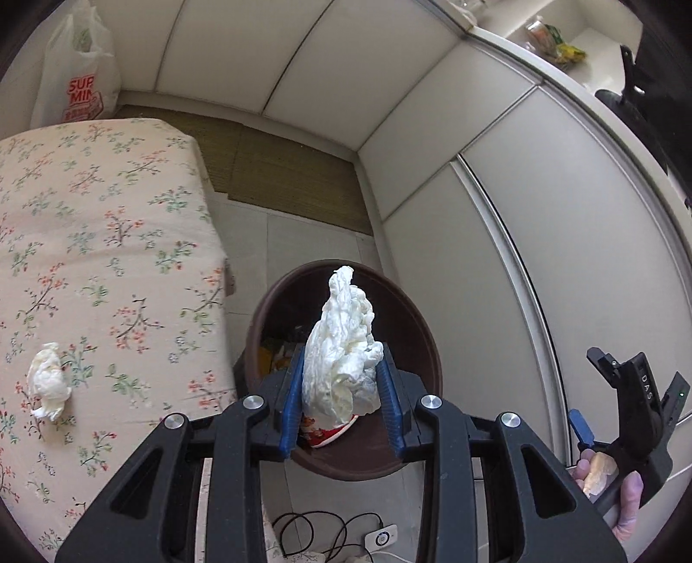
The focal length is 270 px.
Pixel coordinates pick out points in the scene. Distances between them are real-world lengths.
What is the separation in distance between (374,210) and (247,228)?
1.496ft

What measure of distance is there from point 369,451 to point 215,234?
34.0cm

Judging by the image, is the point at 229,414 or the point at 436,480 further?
the point at 229,414

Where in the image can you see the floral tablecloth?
[108,243]

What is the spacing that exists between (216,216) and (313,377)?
1.977ft

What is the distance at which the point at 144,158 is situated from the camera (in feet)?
0.851

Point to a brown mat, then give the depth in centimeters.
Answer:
(294, 173), 81.4 centimeters

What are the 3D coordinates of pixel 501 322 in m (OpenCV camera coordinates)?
(0.305, 0.069, 0.440)

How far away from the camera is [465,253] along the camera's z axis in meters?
0.529

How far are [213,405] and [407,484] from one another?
0.576 meters

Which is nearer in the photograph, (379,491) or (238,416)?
(238,416)

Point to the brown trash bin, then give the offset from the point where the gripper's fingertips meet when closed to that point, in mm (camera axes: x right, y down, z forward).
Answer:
(415, 321), offset (105, 13, 230)

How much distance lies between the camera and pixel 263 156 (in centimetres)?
76.9

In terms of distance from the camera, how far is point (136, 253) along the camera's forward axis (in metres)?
0.215

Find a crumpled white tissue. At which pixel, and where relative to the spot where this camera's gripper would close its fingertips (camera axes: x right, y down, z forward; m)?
(344, 347), offset (0.002, -0.011, -0.027)

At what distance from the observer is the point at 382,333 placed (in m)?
0.397

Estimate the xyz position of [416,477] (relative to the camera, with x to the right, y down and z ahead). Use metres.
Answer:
(0.197, 0.494, 0.544)

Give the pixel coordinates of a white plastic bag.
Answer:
[74,82]

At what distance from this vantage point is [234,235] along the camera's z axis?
594mm

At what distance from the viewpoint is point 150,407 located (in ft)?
0.547

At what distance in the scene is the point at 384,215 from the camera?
2.564 feet

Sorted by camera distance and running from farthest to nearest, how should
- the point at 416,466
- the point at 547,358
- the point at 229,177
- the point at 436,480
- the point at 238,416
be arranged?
the point at 229,177 → the point at 416,466 → the point at 547,358 → the point at 238,416 → the point at 436,480
